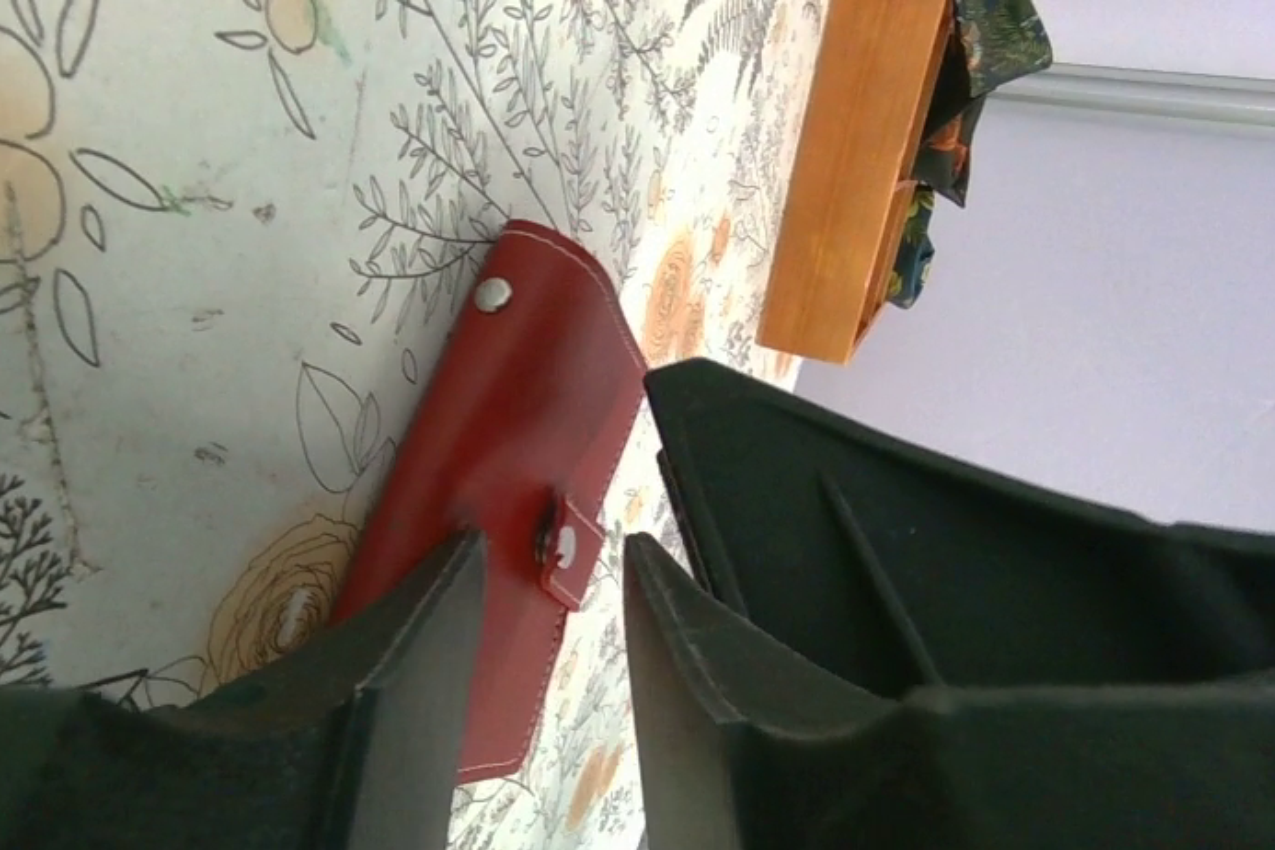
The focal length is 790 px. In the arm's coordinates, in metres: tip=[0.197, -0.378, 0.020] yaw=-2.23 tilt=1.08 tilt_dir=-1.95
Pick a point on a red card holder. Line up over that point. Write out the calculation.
Red card holder: at (521, 424)
Spot straight below the gripper: (492, 526)
Offset right in the picture ≈ 0.013 m
Offset up in the picture ≈ 0.016 m
Picture right, in the arm's axes = (cos(yaw), sin(yaw)) = (cos(-2.23), sin(-2.23)) = (-0.612, -0.790)
Picture up, in the arm's axes = (-sin(yaw), cos(yaw)) = (0.790, -0.612)
Move = offset right × picture right + offset up × picture up = 0.013 × (-0.612, -0.790) + 0.016 × (0.790, -0.612) = (0.005, -0.020) m
Target = tip + move = (0.197, -0.378) + (0.005, -0.020) = (0.202, -0.398) m
Length of the move = √(0.005² + (-0.020)²) = 0.021 m
Lined up to begin with (within 0.02 m)? 0.021 ≥ 0.02, so no
